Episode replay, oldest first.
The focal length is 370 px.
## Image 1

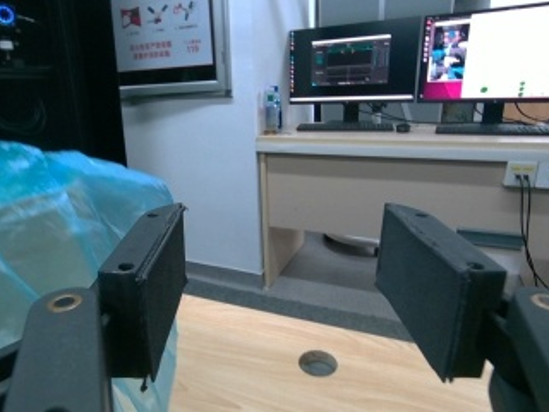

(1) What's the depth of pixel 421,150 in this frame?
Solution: 1.36 meters.
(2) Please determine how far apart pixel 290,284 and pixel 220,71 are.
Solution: 1.04 meters.
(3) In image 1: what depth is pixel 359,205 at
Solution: 1.53 meters.
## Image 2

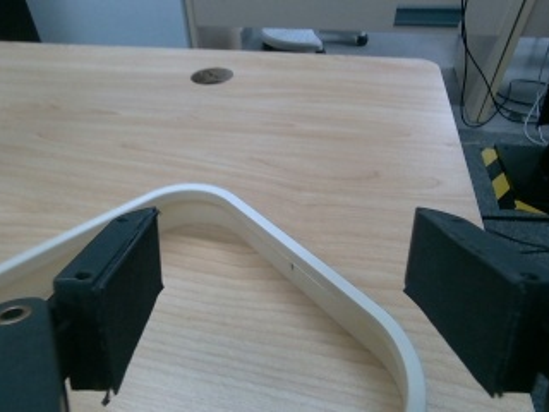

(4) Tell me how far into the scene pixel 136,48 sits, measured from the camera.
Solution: 0.50 meters.
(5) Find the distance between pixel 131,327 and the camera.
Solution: 0.08 meters.
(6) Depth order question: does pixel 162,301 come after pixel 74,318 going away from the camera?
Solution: Yes.
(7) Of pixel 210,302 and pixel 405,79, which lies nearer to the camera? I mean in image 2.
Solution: Pixel 210,302.
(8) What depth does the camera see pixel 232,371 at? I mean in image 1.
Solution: 0.47 meters.
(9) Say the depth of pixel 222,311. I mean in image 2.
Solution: 0.19 meters.
